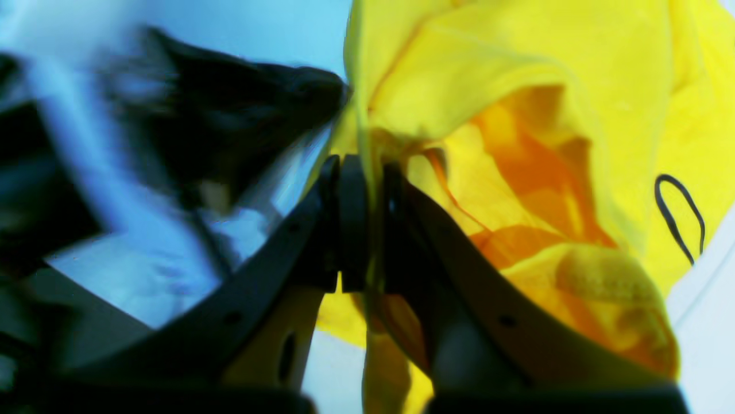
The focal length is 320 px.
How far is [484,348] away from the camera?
0.053 m

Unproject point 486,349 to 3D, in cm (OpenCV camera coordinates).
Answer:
(2.0, 2.4, 5.2)

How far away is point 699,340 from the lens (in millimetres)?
186

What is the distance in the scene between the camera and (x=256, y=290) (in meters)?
0.063

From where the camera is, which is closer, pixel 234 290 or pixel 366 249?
pixel 234 290

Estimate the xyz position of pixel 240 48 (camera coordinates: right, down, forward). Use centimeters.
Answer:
(-8.1, -10.0, 19.8)

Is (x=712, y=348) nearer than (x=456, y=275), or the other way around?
(x=456, y=275)

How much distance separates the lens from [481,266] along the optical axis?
6.9cm

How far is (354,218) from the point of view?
0.088 meters

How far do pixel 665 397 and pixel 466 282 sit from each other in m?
0.032

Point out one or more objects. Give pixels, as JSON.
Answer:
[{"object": "t-shirt", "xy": [516, 115]}]

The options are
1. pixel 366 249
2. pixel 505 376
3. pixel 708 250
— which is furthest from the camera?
pixel 708 250

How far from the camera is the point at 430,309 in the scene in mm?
75

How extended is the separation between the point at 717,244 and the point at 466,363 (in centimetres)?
21.0

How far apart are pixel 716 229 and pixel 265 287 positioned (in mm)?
241

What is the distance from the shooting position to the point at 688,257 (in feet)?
0.586

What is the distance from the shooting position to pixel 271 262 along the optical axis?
7.1 centimetres
